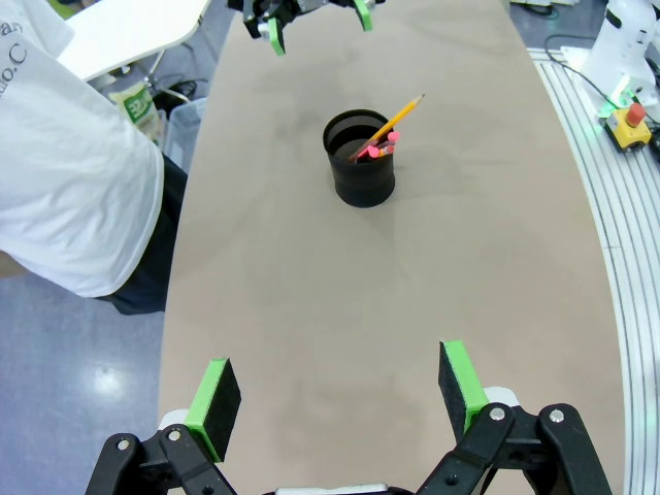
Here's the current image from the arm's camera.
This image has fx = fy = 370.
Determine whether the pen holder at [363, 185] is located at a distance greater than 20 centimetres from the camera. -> Yes.
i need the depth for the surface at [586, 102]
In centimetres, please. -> About 65.3 centimetres.
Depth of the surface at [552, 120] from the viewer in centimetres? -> About 49.8 centimetres.
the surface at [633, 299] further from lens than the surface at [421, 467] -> Yes.
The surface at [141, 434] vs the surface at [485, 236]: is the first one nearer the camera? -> No.
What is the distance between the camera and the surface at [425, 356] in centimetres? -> About 41.3 centimetres.
